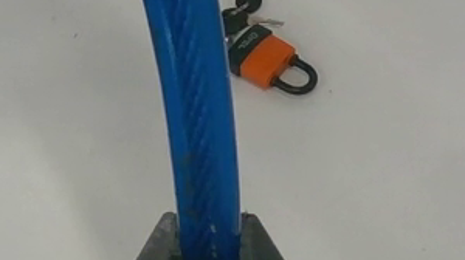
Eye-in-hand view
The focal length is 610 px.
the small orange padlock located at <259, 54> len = 7 cm
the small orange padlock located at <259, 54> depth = 48 cm
